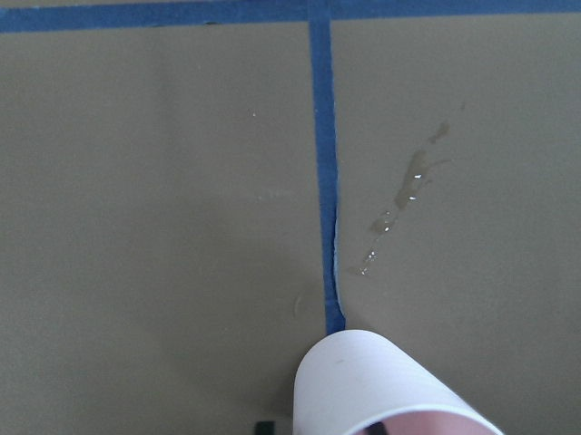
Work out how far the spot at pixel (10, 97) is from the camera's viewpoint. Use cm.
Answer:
18.3 cm from the camera.
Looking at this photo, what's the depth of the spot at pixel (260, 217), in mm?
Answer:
It's roughly 201 mm from the lens.
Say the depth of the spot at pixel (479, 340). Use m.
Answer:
About 0.222 m.
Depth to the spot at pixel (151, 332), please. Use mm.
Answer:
It's 204 mm away.
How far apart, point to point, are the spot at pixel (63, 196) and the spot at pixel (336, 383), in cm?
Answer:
It comes to 14.4 cm.
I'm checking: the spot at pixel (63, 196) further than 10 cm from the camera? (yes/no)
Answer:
Yes
